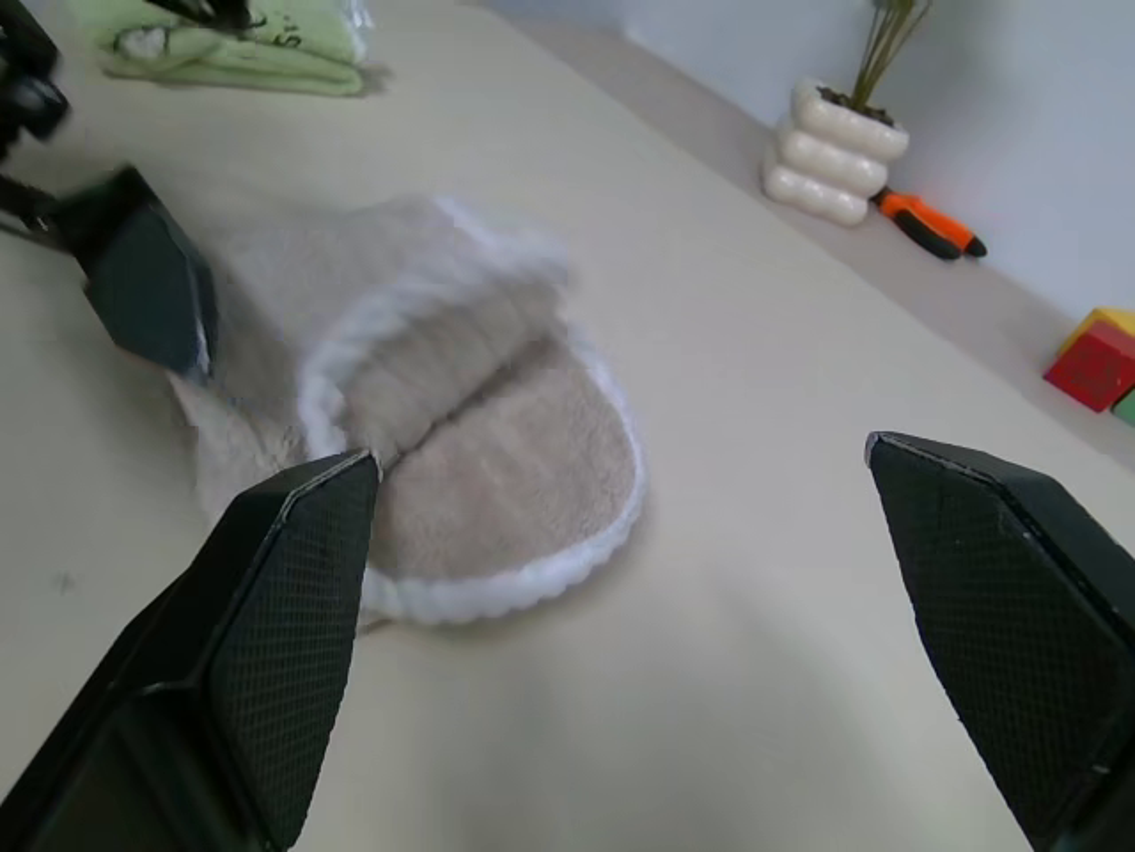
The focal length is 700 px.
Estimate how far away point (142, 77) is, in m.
0.383
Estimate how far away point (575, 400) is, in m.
0.233
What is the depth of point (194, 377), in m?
0.143
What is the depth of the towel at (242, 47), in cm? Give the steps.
Actual size ≈ 14.8 cm
Edge pixels: (96, 47), (364, 47)
Size in pixels = 364 - 96 = 268 px
Depth = focal length * actual size / size in pixels = 700 * 14.8 / 268 = 38.7 cm
